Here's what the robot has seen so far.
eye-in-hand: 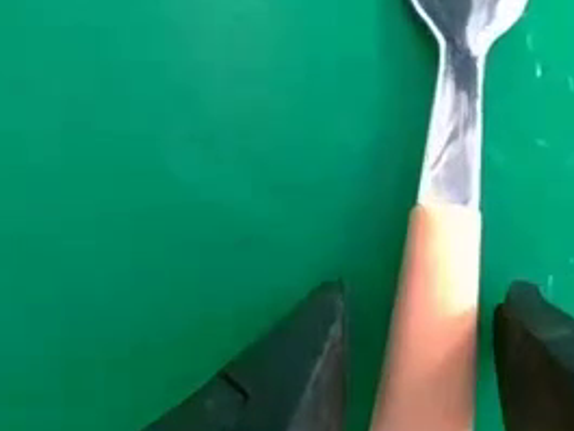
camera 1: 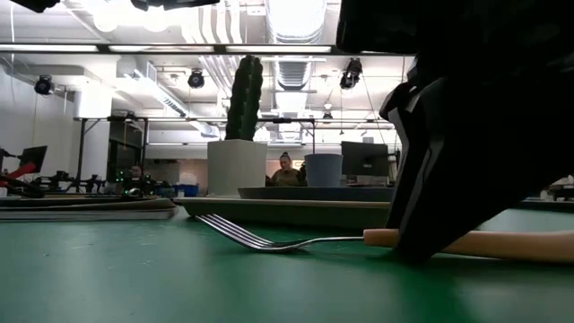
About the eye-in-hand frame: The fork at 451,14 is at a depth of 103 millimeters.
